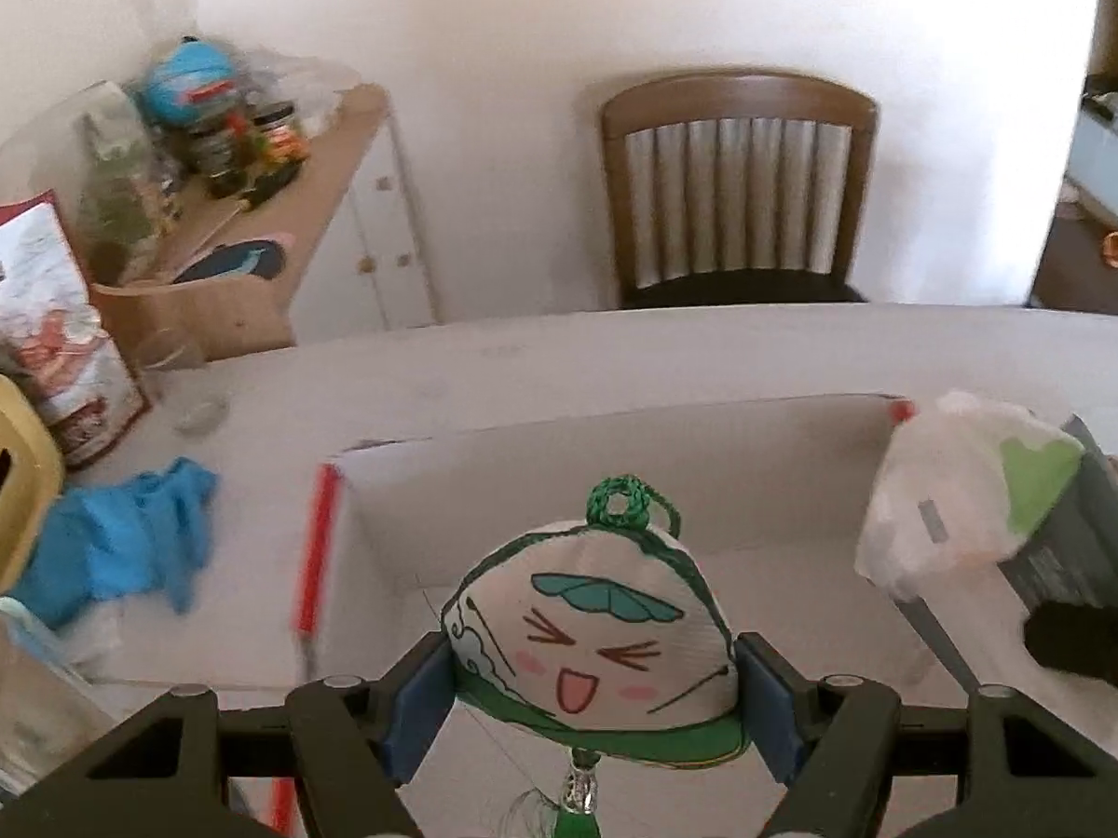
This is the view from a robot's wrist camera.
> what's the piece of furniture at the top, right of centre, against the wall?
a wooden chair with a slatted back
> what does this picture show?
a gripper holding a smiling plush charm above an open white box on a table, with a chair and a cluttered cabinet in the background.
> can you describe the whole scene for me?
a gripper is holding a small stuffed charm with a laughing face and green trim over an open white box with red corners on a table. around the box there's a crumpled blue cloth or glove, a clear cup and some plastic packaging. behind the table there's a wooden chair against a white wall and a cluttered wooden-topped cabinet on the left.
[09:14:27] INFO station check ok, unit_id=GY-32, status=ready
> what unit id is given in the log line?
the unit id is GY-32.
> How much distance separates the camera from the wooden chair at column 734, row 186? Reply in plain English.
Estimated at 1063 millimeters.
